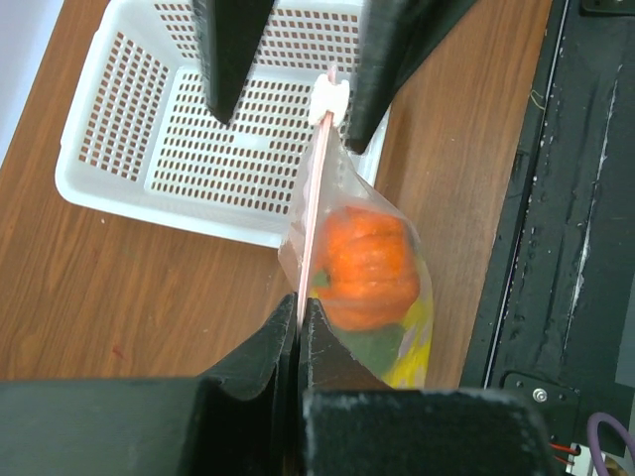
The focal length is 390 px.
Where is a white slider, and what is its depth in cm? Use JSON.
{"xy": [329, 96], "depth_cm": 12.1}
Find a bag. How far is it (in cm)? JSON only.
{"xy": [364, 270], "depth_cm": 21.4}
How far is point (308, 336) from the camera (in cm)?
10.2
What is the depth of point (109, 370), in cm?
49.0
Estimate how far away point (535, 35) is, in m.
0.452
